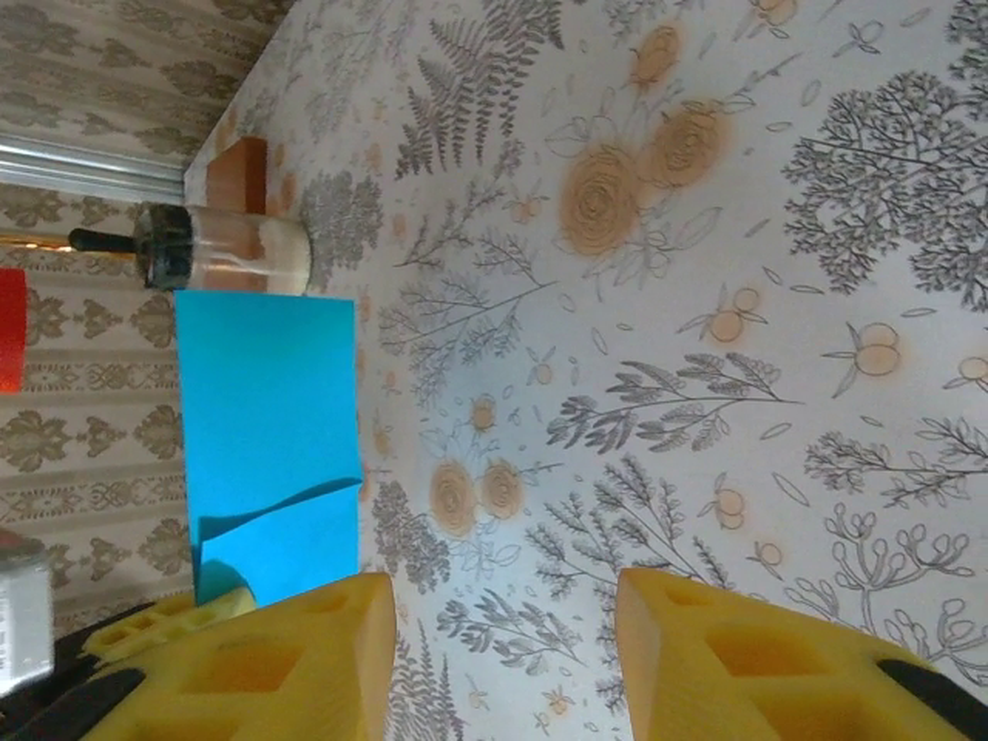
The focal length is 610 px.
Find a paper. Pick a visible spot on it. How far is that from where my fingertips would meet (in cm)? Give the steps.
Where the fingertips would meet: at (506, 599), depth ≈ 9.3 cm
Paper: at (266, 362), depth ≈ 26.6 cm
Forward = object depth − fingertip depth = 26.6 − 9.3 = 17.3 cm
Right of the fingertips ≈ -10.4 cm
Down from the fingertips ≈ -3.9 cm
Total distance = √(forward² + right² + down²) = √(17.3² + (-10.4)² + (-3.9)²) = 20.6 cm
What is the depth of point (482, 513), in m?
0.306
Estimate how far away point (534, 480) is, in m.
0.278
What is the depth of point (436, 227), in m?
0.334
